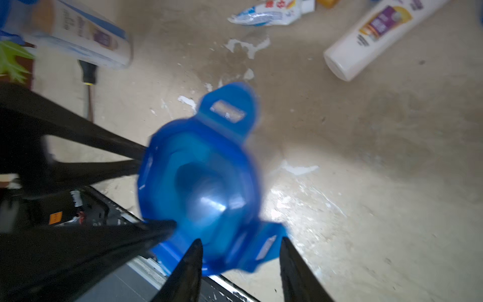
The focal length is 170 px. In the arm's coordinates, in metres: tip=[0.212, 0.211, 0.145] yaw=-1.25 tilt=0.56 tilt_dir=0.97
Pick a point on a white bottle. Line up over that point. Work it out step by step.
White bottle: pixel (378, 33)
Going straight down, the gripper lands at: (278, 188)
Offset right in the image ≈ 0.096 m
Offset up in the image ≈ 0.152 m
Image right, in the arm's axes = (cos(yaw), sin(yaw)) = (cos(-1.25), sin(-1.25)) = (0.315, -0.949)
Image up, in the arm's axes = (-sin(yaw), cos(yaw)) = (0.949, 0.315)
Move = offset right · image right + offset up · image up = 0.096 · (0.315, -0.949) + 0.152 · (0.949, 0.315) = (0.174, -0.043) m
Goal = tip + move = (0.212, 0.211) + (0.174, -0.043) = (0.386, 0.168) m
Distance to move = √(0.174² + (-0.043)²) = 0.179 m
Lined up already (within 0.02 m)? 0.179 ≥ 0.02, so no
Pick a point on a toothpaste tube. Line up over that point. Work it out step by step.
Toothpaste tube: pixel (271, 12)
Going straight down, the gripper lands at: (278, 188)
Offset right in the image ≈ -0.008 m
Offset up in the image ≈ 0.202 m
Image right, in the arm's axes = (cos(yaw), sin(yaw)) = (cos(-1.25), sin(-1.25)) = (0.315, -0.949)
Image up, in the arm's axes = (-sin(yaw), cos(yaw)) = (0.949, 0.315)
Move = offset right · image right + offset up · image up = -0.008 · (0.315, -0.949) + 0.202 · (0.949, 0.315) = (0.189, 0.071) m
Goal = tip + move = (0.212, 0.211) + (0.189, 0.071) = (0.401, 0.282) m
Distance to move = √(0.189² + 0.071²) = 0.202 m
Lined up already (within 0.02 m)? 0.202 ≥ 0.02, so no
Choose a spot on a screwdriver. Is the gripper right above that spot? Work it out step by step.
Screwdriver: pixel (89, 78)
Going straight down, the gripper lands at: (278, 188)
Offset right in the image ≈ -0.365 m
Offset up in the image ≈ 0.174 m
Image right, in the arm's axes = (cos(yaw), sin(yaw)) = (cos(-1.25), sin(-1.25)) = (0.315, -0.949)
Image up, in the arm's axes = (-sin(yaw), cos(yaw)) = (0.949, 0.315)
Move = offset right · image right + offset up · image up = -0.365 · (0.315, -0.949) + 0.174 · (0.949, 0.315) = (0.050, 0.401) m
Goal = tip + move = (0.212, 0.211) + (0.050, 0.401) = (0.262, 0.612) m
Distance to move = √(0.050² + 0.401²) = 0.404 m
Lined up (within 0.02 m)? 0.404 ≥ 0.02, so no
